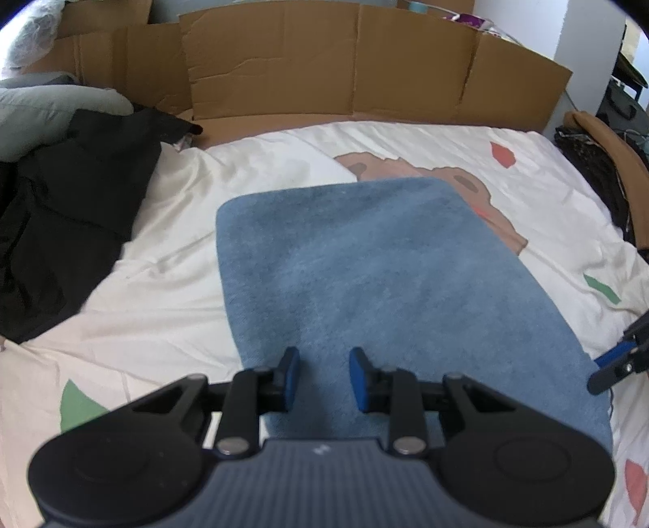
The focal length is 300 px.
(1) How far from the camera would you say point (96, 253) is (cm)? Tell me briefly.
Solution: 21.8cm from the camera.
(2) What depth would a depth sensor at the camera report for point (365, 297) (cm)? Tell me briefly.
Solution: Depth: 17.5cm.
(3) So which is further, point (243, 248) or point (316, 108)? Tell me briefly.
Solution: Point (316, 108) is further.
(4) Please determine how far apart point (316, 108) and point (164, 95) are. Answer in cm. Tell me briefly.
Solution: About 29.3cm apart.
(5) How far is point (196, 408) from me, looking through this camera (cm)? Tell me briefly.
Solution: I'd estimate 7.7cm.
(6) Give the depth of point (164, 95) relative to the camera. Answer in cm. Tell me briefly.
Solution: It's 41.9cm away.
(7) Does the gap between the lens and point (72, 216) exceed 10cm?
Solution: yes
